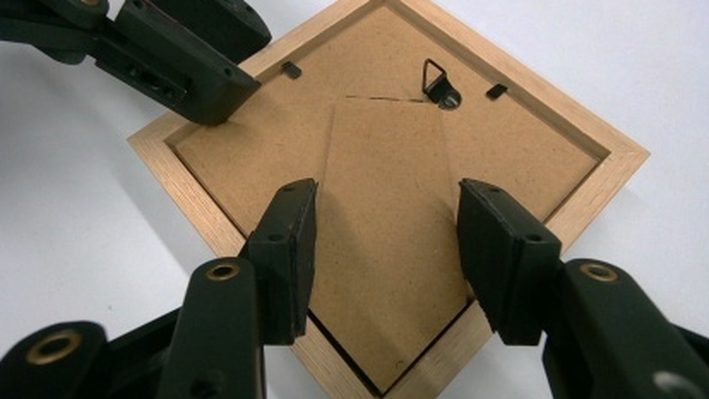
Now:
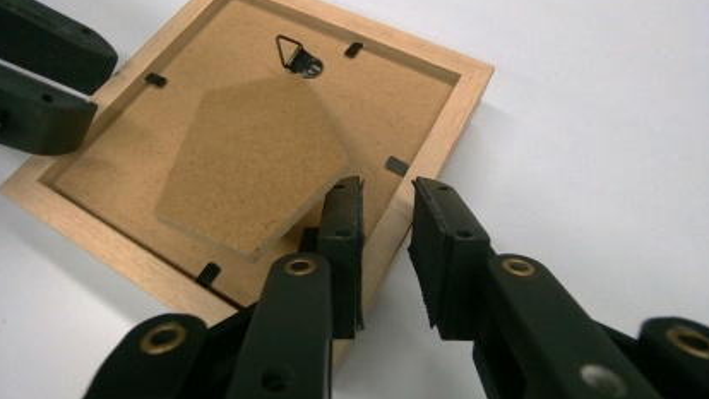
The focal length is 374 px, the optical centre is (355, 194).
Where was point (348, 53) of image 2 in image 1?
[490, 94]
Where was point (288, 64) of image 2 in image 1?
[428, 90]
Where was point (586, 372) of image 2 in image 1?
on the gripper
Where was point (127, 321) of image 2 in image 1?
hidden
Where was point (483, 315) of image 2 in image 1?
on the gripper
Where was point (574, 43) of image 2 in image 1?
out of view
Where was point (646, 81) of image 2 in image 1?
out of view
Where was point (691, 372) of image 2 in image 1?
on the gripper
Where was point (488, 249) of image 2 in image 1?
on the gripper
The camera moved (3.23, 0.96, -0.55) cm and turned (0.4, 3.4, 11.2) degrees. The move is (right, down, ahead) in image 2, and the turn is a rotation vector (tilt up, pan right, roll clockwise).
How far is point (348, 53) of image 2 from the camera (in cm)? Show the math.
Same point in image 1: (490, 94)
Lens distortion: small
With the camera's turn undone = (490, 94) rotated by (-0.4, -3.4, -11.2) degrees = (444, 77)
Shift in x = 444 - 348 = 96 px
Pixels from centre = 444 - 355 = 89 px
Depth = (focal length · move right - pixels from centre · move ahead) / shift = (374 · 3.23 - 89 · (-0.55)) / 96 = (1208.02 - (-48.95)) / 96 = 1256.97 / 96 = 13.1 cm
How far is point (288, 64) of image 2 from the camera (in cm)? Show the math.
Same point in image 1: (428, 90)
Lens distortion: small
With the camera's turn undone = (428, 90) rotated by (-0.4, -3.4, -11.2) degrees = (384, 84)
Shift in x = 384 - 288 = 96 px
Pixels from centre = 384 - 355 = 29 px
Depth = (focal length · move right - pixels from centre · move ahead) / shift = (374 · 3.23 - 29 · (-0.55)) / 96 = (1208.02 - (-15.95)) / 96 = 1223.97 / 96 = 12.7 cm
